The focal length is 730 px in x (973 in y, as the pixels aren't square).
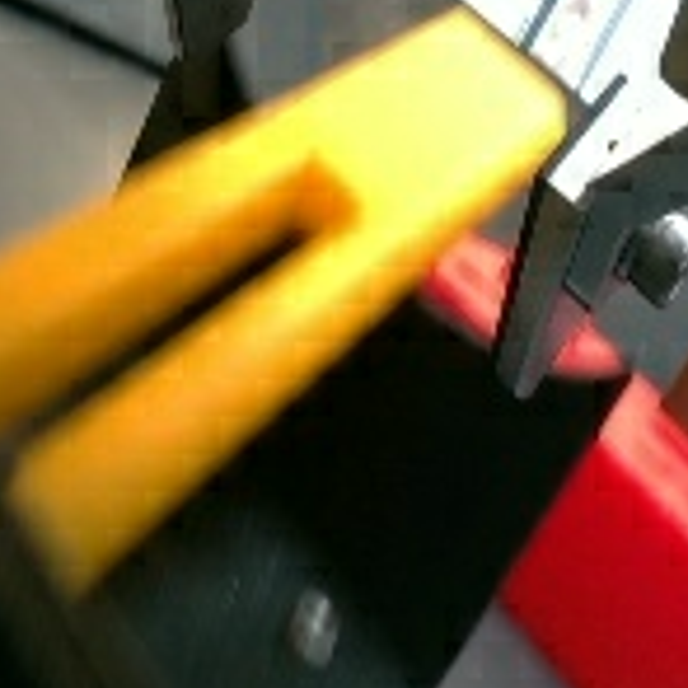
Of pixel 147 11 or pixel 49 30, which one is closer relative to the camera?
pixel 49 30

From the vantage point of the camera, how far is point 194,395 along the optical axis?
0.355ft

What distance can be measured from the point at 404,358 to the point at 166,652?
0.066m

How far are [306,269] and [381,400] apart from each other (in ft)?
0.124

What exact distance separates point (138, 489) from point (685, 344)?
50.3 cm

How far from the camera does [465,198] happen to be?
15.5cm

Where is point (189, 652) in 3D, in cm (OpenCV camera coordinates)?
(-2.6, 3.8, 12.2)

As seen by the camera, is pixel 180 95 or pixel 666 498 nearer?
pixel 180 95

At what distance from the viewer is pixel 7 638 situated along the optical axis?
10.8 cm

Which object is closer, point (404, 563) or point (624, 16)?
point (404, 563)

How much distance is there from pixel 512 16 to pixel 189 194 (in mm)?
2466

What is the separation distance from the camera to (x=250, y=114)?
17.1 centimetres

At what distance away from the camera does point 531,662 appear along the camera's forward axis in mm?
218

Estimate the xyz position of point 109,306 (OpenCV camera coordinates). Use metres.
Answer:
(-0.037, -0.004, 0.114)

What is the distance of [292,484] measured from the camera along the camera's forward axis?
0.551 ft

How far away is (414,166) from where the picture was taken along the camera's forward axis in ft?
0.495

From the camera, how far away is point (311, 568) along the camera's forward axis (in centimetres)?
16.1

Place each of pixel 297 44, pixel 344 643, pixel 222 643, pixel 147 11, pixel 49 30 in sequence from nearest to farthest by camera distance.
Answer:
pixel 222 643 → pixel 344 643 → pixel 49 30 → pixel 147 11 → pixel 297 44

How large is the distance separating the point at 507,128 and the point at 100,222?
97mm

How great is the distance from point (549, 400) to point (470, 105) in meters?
0.057

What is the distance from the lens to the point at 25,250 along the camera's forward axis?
0.112 metres

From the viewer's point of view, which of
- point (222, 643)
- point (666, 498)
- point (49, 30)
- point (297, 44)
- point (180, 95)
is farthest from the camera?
point (297, 44)

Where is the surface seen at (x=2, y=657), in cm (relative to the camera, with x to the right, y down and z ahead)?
(-5.0, 3.5, 10.6)
